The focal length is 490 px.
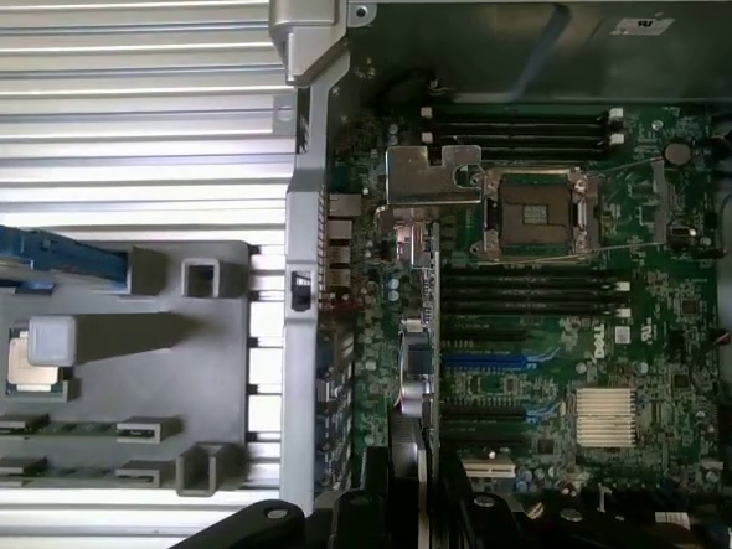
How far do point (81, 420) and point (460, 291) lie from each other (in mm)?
330

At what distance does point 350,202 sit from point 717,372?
0.31 m

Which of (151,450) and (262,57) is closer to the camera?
(151,450)

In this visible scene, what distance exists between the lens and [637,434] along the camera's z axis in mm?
367

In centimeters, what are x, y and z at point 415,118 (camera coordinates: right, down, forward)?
(3.9, -12.6, 39.3)

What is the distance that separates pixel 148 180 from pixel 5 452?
10.08 inches

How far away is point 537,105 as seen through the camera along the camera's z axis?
392 mm

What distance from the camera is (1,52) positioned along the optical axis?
1.469 feet

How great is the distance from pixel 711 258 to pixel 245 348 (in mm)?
380

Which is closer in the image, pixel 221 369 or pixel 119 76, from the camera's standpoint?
pixel 221 369

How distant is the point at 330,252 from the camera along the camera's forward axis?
37.1 centimetres

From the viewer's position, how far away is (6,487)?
1.353 feet

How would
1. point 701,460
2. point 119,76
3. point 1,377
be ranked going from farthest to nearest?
1. point 119,76
2. point 1,377
3. point 701,460

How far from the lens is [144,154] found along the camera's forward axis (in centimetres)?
43.0

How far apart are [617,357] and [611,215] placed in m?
0.11

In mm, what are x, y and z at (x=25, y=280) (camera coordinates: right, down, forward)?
(-275, 5, 396)

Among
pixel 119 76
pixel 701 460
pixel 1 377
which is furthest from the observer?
pixel 119 76

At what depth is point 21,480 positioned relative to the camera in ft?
1.25

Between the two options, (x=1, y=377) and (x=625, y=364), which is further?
(x=1, y=377)

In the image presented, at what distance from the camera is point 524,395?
377mm

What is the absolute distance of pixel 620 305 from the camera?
1.233ft

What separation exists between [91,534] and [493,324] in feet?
1.23

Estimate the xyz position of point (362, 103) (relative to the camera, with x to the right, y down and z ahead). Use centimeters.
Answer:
(-0.2, -13.5, 38.7)
